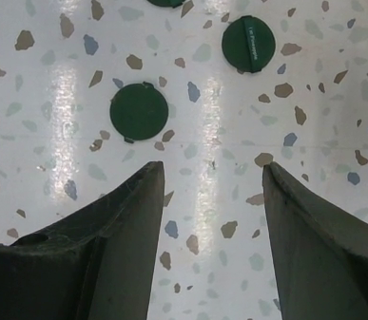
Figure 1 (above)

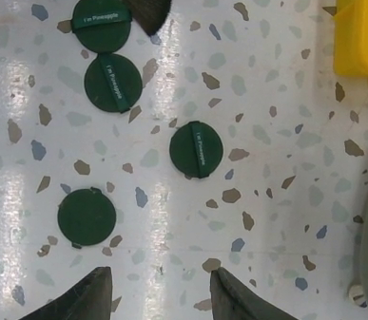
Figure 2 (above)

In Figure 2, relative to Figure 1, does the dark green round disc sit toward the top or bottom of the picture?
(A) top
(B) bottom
B
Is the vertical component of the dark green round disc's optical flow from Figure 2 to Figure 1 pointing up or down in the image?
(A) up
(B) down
A
